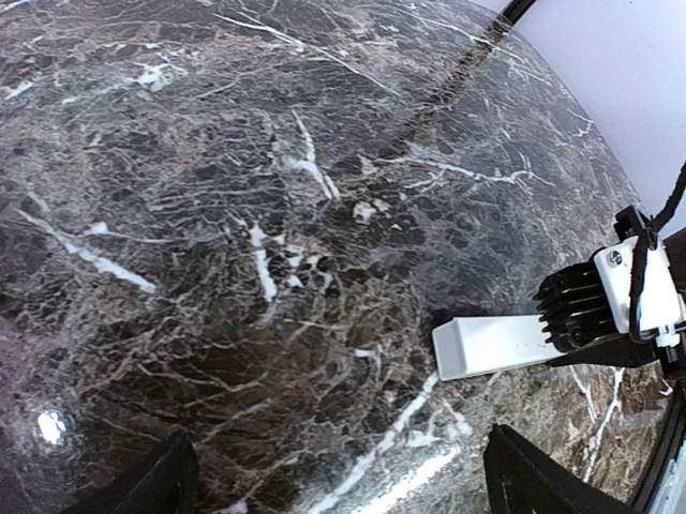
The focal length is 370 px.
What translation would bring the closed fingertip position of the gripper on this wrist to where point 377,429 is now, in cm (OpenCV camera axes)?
(1.9, 2.9, 7.1)

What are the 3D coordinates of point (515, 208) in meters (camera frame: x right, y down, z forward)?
(0.153, -0.042, 0.283)

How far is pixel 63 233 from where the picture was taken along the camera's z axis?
0.140 meters

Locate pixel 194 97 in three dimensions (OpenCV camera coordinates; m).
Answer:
(-0.085, -0.098, 0.200)

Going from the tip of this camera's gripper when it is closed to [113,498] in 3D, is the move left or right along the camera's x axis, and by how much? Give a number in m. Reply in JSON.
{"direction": "left", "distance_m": 0.048}

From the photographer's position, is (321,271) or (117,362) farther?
(321,271)

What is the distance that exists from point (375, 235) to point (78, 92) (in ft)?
0.663

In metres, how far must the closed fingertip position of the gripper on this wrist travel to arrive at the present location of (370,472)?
0.078

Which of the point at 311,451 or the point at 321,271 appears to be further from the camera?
the point at 321,271

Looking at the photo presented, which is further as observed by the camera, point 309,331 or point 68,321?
point 309,331

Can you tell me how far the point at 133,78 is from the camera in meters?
0.189

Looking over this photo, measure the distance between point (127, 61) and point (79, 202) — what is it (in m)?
0.112

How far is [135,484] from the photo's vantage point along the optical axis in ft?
0.202

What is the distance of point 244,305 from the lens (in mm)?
164

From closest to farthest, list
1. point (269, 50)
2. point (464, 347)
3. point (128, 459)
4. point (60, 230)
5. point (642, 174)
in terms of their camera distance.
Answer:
1. point (128, 459)
2. point (60, 230)
3. point (464, 347)
4. point (269, 50)
5. point (642, 174)

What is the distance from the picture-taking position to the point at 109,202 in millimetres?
155

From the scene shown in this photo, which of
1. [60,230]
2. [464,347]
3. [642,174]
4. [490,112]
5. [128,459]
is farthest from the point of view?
[642,174]

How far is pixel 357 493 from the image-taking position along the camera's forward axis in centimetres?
14.6

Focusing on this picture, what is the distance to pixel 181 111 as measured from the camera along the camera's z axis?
7.58 inches

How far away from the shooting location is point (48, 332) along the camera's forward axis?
12.2cm

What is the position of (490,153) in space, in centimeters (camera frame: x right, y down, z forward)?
(14.1, -9.4, 30.3)

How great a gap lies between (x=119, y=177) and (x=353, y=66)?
204 mm

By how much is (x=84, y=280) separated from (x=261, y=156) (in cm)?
11.6

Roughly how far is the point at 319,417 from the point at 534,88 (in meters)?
0.531

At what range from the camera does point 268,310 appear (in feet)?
0.550

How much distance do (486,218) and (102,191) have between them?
251mm

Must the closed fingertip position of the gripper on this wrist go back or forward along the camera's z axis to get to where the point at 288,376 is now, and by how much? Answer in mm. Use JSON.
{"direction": "forward", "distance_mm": 66}
